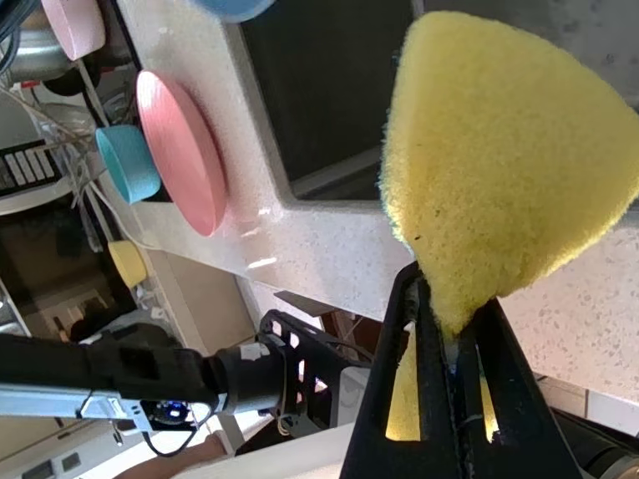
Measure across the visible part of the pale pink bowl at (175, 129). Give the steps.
Actual span ≈ 19.1 cm
Edges: (154, 72), (213, 231)
Apparent span = √((213 − 154)² + (231 − 72)²) = 170 px
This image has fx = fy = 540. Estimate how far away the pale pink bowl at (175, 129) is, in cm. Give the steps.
Depth = focal length × actual span ÷ apparent span = 540 × 19.1 ÷ 170 = 60.7 cm
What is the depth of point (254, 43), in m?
0.51
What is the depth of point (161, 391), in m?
0.60
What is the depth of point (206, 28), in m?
0.52
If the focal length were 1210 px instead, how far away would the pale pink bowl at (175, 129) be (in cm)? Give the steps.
Depth = focal length × actual span ÷ apparent span = 1210 × 19.1 ÷ 170 = 135.9 cm
